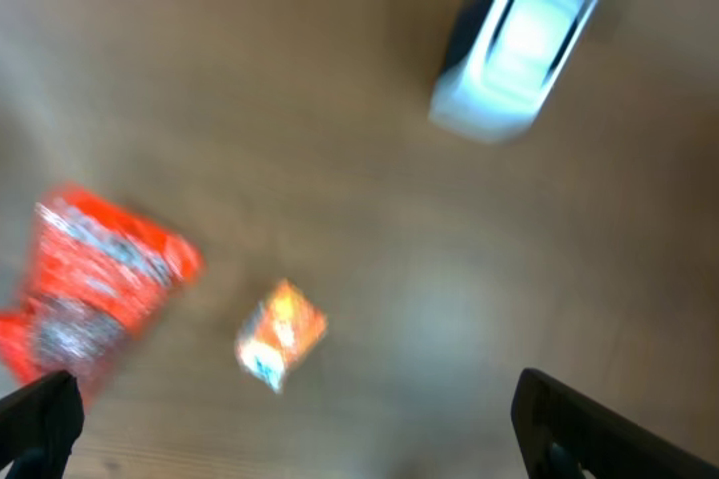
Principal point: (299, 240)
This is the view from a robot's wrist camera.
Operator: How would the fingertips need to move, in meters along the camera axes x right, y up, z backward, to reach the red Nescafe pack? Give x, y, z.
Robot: [-0.128, 0.018, -0.205]
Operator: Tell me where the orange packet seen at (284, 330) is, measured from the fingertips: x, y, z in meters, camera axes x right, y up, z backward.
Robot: [-0.010, -0.038, -0.253]
